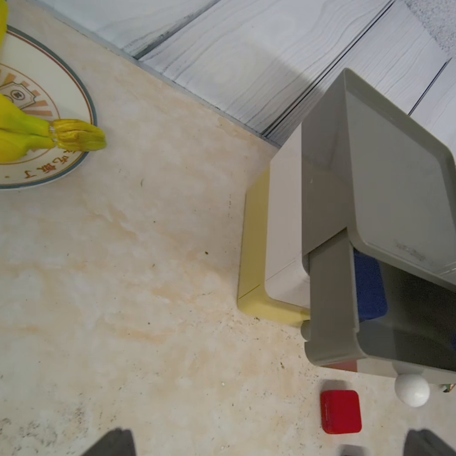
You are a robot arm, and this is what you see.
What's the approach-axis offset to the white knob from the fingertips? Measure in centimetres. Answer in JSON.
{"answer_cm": 12}
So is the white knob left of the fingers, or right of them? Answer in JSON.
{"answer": "right"}
